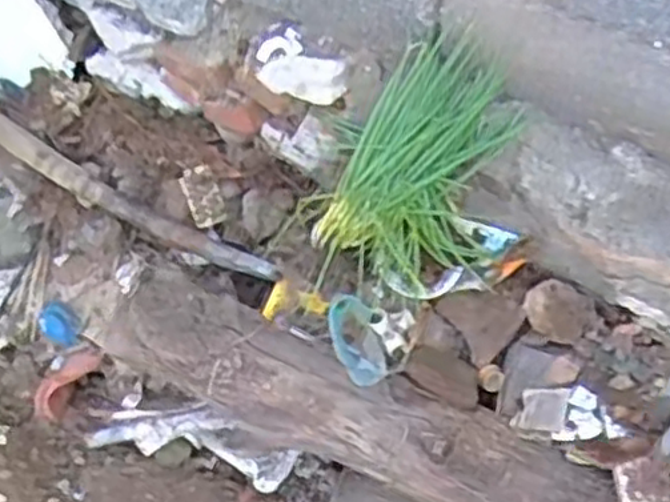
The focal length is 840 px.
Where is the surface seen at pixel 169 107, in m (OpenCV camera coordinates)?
(-0.276, -0.242, 1.465)

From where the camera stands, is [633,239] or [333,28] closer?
[633,239]

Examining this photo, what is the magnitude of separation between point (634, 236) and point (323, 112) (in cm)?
47.6

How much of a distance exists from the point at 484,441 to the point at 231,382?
34.5cm

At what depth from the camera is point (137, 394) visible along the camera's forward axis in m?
1.440

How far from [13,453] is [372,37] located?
894 millimetres

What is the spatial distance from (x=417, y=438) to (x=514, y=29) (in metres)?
0.537

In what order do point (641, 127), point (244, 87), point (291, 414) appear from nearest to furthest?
1. point (641, 127)
2. point (291, 414)
3. point (244, 87)

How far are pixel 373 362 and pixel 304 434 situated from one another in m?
0.133

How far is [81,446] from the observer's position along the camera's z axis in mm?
1456

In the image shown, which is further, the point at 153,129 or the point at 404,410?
the point at 153,129

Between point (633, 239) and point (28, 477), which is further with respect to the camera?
point (28, 477)

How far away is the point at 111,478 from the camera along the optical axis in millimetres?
1433

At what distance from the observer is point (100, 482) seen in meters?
1.430

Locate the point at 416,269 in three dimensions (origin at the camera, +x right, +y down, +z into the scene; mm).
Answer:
(112, 26, 1154)

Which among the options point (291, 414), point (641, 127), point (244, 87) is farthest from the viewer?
point (244, 87)

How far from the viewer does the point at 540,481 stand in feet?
3.566

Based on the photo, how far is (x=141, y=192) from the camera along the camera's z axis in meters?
1.450

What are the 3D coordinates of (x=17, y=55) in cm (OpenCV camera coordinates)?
(-57.7, -35.8, 162.2)

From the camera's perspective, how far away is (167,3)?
1.314m

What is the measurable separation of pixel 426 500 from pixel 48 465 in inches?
26.63

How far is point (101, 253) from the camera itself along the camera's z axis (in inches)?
57.92

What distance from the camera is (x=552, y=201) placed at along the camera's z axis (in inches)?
43.06
